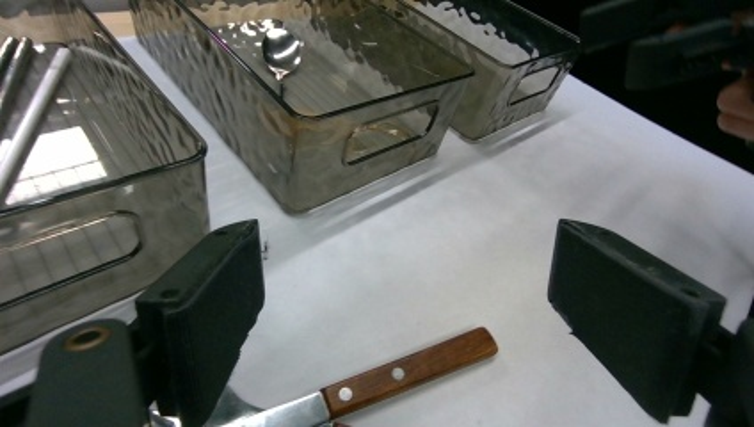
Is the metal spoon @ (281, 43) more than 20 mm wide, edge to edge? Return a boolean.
true
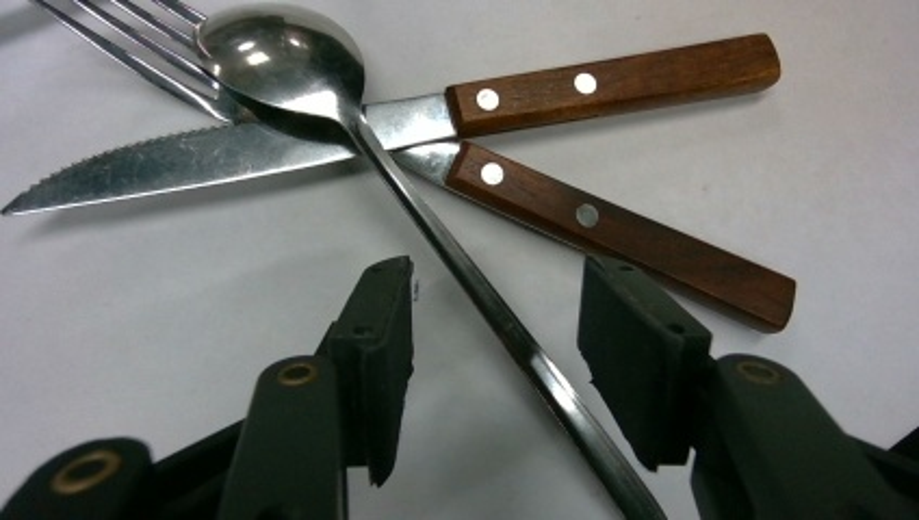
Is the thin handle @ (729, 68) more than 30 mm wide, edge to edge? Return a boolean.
false
